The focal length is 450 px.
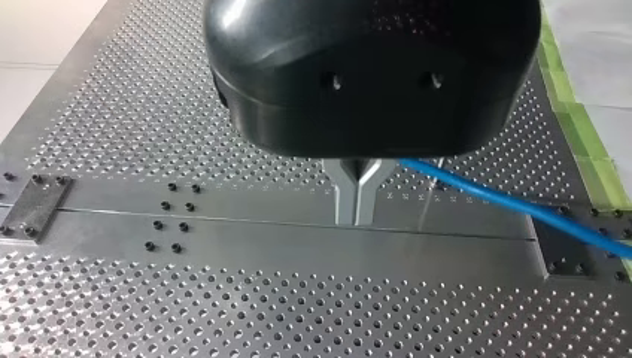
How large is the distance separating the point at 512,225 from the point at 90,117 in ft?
1.959

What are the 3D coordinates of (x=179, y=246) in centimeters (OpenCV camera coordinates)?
(-16.1, 6.1, 51.7)

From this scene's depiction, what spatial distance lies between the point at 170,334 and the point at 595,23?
925 millimetres

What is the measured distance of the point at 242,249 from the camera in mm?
519

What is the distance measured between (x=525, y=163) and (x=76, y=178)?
592mm

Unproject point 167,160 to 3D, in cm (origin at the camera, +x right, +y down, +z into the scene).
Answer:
(-20.6, -4.4, 60.9)

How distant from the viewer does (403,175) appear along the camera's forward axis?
59.9cm

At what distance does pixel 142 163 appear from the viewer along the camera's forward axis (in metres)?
0.605

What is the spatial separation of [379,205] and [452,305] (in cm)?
15.0

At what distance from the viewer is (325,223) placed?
0.546m

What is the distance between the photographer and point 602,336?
0.460 meters

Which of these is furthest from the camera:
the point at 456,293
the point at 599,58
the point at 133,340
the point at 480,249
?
the point at 599,58

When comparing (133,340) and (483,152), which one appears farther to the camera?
(483,152)

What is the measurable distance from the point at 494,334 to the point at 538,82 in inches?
18.05

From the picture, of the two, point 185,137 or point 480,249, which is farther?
point 185,137

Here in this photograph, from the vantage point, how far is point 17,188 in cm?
57.0

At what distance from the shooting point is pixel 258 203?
56.3 centimetres

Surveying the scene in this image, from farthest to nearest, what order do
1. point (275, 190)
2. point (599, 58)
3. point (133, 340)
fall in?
point (599, 58) > point (275, 190) > point (133, 340)

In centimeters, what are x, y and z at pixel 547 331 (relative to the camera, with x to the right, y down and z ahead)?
(23.1, 14.1, 46.3)

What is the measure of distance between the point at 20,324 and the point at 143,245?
139mm

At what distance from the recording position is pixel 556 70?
0.756 metres

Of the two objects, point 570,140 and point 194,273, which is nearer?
point 194,273

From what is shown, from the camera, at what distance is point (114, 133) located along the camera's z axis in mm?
640
